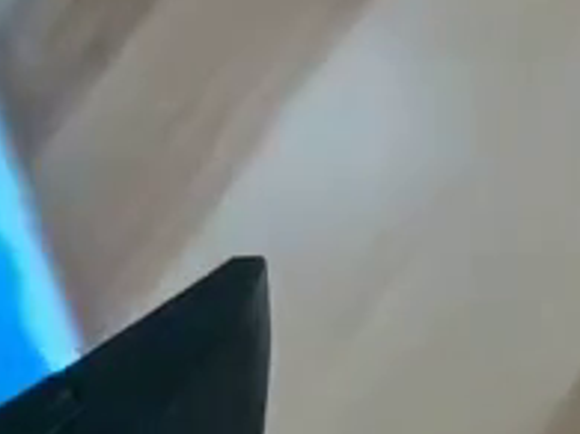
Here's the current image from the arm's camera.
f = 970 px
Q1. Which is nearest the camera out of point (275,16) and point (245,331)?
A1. point (245,331)

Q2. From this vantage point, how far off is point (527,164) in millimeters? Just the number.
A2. 210

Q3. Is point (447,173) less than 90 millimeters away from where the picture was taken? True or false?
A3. false

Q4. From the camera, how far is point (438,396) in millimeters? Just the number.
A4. 210

